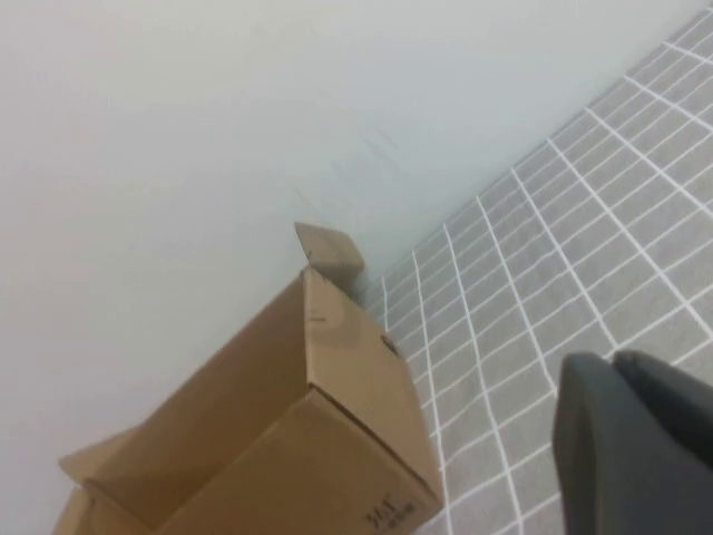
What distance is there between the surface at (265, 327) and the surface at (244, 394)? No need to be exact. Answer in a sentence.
They're about 3 inches apart.
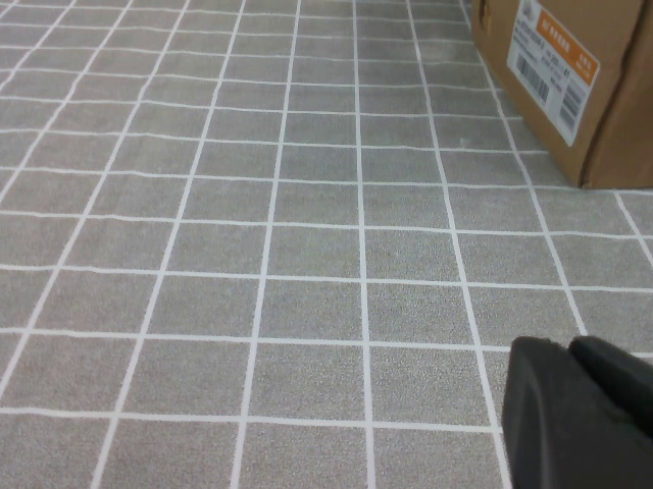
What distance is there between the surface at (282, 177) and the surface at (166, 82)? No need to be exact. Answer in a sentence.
They're about 5 inches apart.
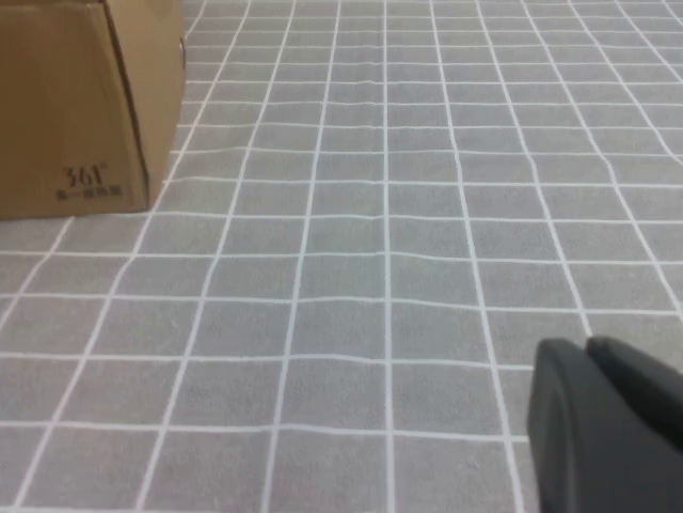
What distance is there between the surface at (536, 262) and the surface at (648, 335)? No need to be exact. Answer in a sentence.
They're about 3 inches apart.
